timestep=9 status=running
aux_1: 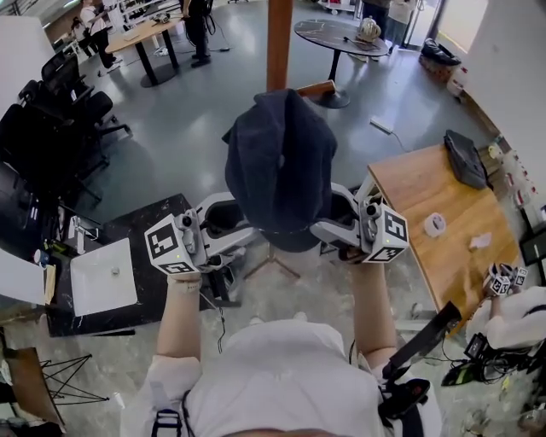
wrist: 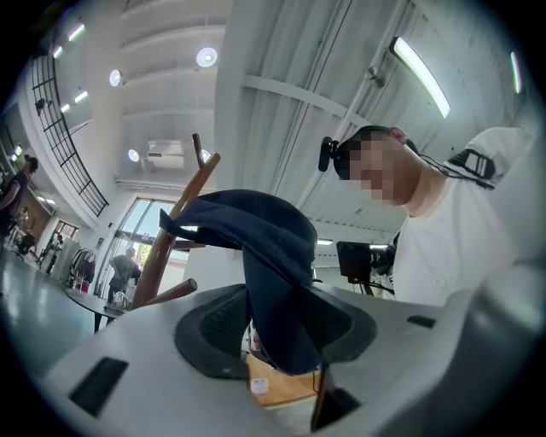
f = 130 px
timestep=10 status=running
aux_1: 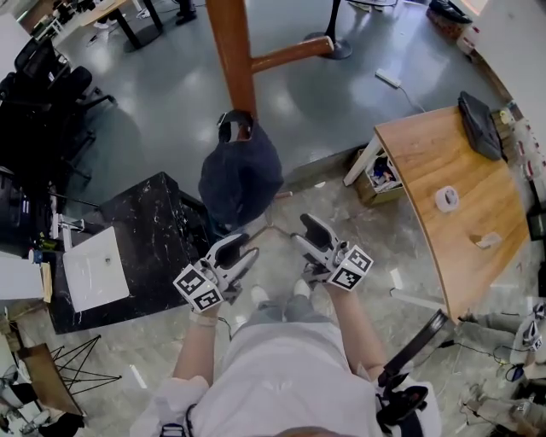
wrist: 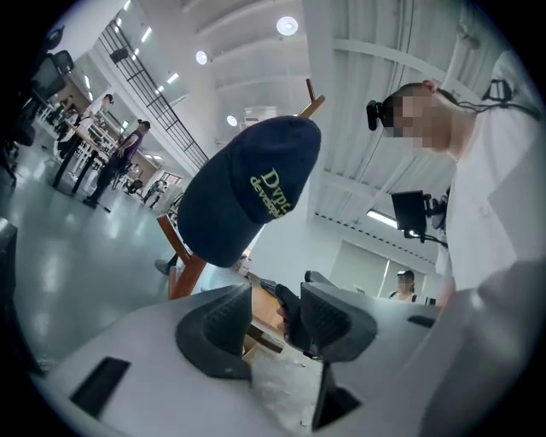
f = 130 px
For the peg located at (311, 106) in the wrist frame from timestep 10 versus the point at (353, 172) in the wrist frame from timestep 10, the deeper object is the point at (353, 172) in the wrist frame from timestep 10.
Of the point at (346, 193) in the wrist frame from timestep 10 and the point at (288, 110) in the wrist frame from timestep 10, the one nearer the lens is the point at (346, 193) in the wrist frame from timestep 10.
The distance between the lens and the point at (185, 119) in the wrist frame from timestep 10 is 4.09 metres.
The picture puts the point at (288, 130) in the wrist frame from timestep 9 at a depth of 1.36 metres.
